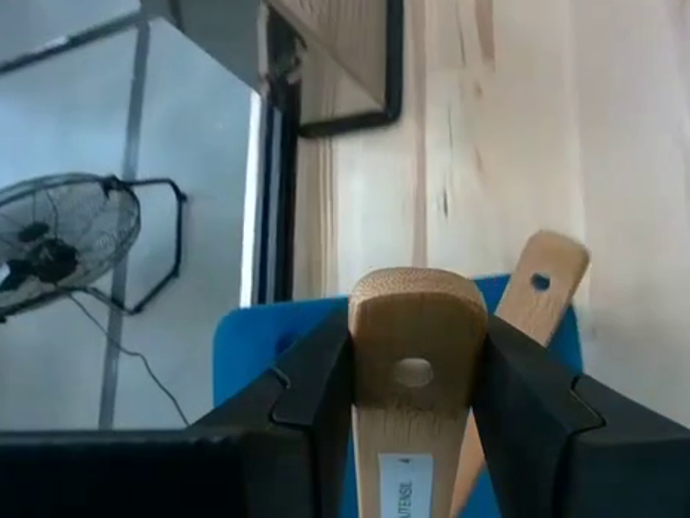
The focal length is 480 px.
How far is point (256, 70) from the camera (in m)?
0.267
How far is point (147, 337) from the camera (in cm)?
159.0
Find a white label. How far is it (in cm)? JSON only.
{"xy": [406, 471], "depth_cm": 10.5}
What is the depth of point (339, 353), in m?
0.081
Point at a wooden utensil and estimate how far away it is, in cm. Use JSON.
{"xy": [417, 307], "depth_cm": 8.5}
